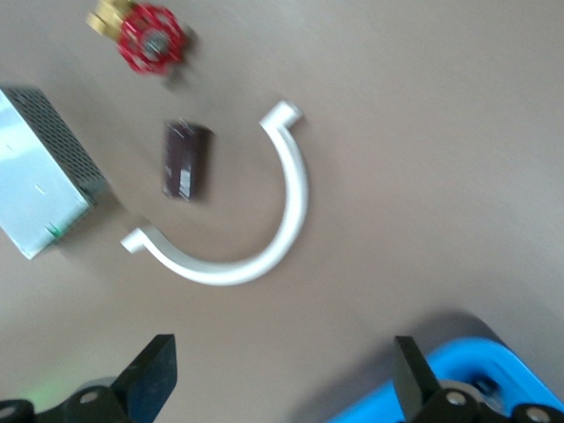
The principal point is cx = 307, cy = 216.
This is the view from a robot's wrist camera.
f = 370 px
In the camera frame (x right, y down, z forward), what are the coordinates of the red-wheeled brass valve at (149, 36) if the origin is placed at the point where the gripper's fingertips meet? Use cm.
-10.5, -19.2, 10.1

